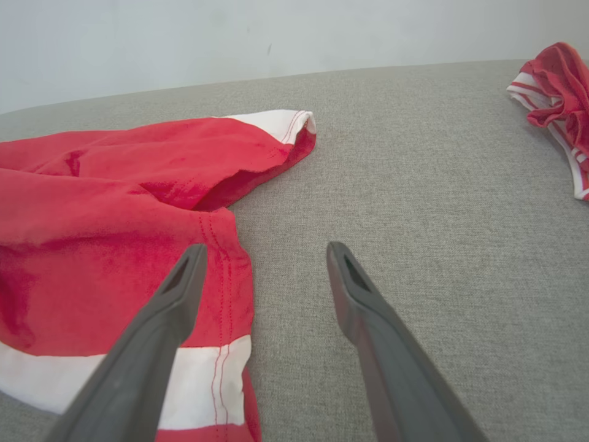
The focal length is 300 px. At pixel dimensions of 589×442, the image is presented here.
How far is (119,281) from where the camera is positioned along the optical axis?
16.7cm

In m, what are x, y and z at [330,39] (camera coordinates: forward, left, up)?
(0.547, -0.061, 0.313)

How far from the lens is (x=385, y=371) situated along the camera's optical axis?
6.4 cm

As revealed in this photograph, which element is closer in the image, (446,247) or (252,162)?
(446,247)

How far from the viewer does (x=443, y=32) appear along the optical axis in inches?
20.65

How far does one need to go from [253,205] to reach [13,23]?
2.404ft

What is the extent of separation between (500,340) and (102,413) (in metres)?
0.165

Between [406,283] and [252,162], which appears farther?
[252,162]

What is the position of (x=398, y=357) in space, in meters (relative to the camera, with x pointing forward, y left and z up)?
(0.066, -0.023, -0.031)

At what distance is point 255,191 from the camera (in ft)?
0.739

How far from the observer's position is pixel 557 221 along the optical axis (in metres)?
0.184

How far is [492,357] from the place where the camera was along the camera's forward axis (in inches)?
5.47

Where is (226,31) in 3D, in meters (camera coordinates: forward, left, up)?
(0.552, 0.121, 0.337)

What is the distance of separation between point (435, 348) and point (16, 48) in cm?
88.7

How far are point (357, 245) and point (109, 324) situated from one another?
0.151 meters

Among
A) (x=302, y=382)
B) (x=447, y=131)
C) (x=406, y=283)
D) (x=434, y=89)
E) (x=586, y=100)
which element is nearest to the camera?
(x=302, y=382)

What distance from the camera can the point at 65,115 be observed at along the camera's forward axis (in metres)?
0.394

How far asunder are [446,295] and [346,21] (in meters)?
0.523

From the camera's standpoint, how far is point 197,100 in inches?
14.56

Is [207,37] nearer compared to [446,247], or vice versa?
[446,247]

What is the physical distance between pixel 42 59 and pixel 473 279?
33.21 inches

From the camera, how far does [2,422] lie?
0.457 feet

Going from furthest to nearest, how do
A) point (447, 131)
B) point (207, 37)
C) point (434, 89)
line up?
1. point (207, 37)
2. point (434, 89)
3. point (447, 131)
